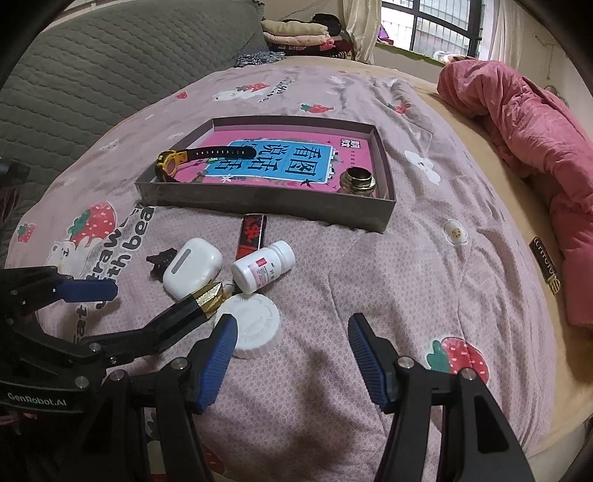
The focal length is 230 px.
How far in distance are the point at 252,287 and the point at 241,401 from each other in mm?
83

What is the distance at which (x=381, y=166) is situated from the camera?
0.253 m

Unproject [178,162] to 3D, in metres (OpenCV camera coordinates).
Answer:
(-0.165, -0.137, 0.271)

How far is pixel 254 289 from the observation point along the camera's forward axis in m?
0.162

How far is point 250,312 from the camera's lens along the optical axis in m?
0.162

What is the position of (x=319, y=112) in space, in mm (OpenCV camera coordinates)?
(52, -308, 404)

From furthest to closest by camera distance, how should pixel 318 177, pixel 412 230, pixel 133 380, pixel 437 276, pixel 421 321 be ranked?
pixel 318 177 → pixel 412 230 → pixel 437 276 → pixel 421 321 → pixel 133 380

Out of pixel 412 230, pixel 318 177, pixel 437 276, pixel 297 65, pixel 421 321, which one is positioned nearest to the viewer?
pixel 421 321

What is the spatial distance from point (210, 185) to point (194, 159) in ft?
0.405

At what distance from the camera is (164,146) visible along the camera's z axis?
34.1 centimetres

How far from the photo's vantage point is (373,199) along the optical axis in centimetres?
18.7

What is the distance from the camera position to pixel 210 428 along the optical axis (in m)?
0.118

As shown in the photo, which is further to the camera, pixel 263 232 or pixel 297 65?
pixel 297 65

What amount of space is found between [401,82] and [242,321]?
815 millimetres

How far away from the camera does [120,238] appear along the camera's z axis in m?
0.210

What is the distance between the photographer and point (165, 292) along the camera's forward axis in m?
0.184

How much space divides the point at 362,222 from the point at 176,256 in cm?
17.8

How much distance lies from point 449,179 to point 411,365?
0.345 metres

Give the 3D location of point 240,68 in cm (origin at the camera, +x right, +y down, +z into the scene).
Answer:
(-24.7, -87.1, 73.9)

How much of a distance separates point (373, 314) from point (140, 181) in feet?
1.000

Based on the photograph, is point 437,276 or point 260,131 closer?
point 437,276

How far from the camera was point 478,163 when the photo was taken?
1.163 ft

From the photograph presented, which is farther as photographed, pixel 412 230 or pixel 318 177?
pixel 318 177
